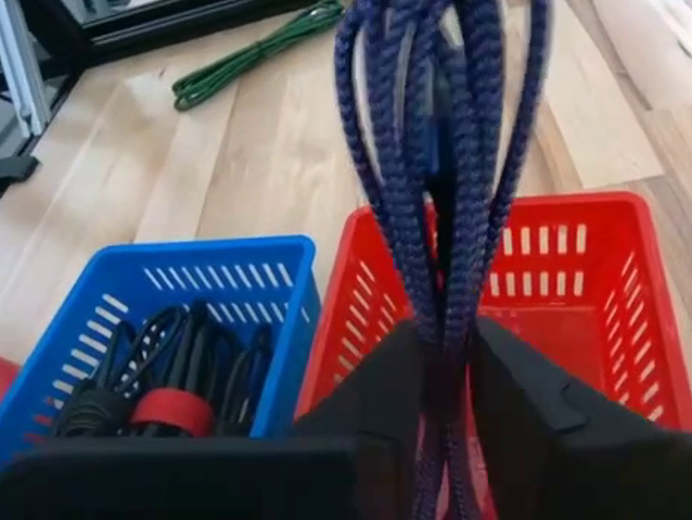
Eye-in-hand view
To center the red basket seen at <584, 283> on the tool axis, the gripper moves 6.6 cm right and 2.7 cm down.
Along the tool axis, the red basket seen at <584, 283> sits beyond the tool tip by 8.9 cm.
